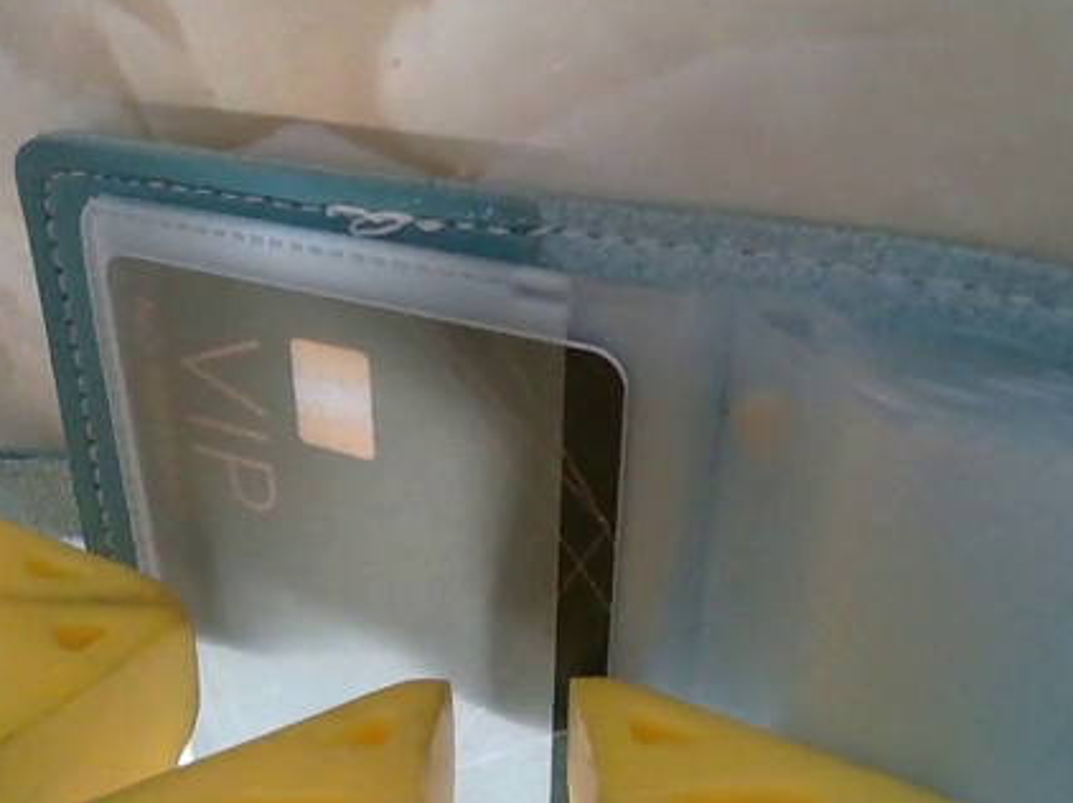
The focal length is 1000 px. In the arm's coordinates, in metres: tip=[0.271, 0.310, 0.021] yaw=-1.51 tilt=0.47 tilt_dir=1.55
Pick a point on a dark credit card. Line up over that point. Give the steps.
Dark credit card: at (354, 491)
Where the gripper would land: (524, 709)
Gap right in the image ≈ -0.019 m
Gap up in the image ≈ 0.019 m
Image right, in the arm's axes = (cos(yaw), sin(yaw)) = (cos(-1.51), sin(-1.51)) = (0.061, -0.998)
Image up, in the arm's axes = (-sin(yaw), cos(yaw)) = (0.998, 0.061)
Move = gap right × image right + gap up × image up = -0.019 × (0.061, -0.998) + 0.019 × (0.998, 0.061) = (0.018, 0.020) m
Goal = tip + move = (0.271, 0.310) + (0.018, 0.020) = (0.289, 0.330) m
Length of the move = √(0.018² + 0.020²) = 0.027 m
Lined up to begin with (within 0.02 m)? 0.027 ≥ 0.02, so no
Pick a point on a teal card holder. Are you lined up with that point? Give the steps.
Teal card holder: at (69, 288)
Where the gripper would land: (524, 709)
Gap right in the image ≈ -0.055 m
Gap up in the image ≈ 0.033 m
Image right, in the arm's axes = (cos(yaw), sin(yaw)) = (cos(-1.51), sin(-1.51)) = (0.061, -0.998)
Image up, in the arm's axes = (-sin(yaw), cos(yaw)) = (0.998, 0.061)
Move = gap right × image right + gap up × image up = -0.055 × (0.061, -0.998) + 0.033 × (0.998, 0.061) = (0.030, 0.057) m
Goal = tip + move = (0.271, 0.310) + (0.030, 0.057) = (0.301, 0.367) m
Length of the move = √(0.030² + 0.057²) = 0.064 m
Lined up (within 0.02 m)? 0.064 ≥ 0.02, so no
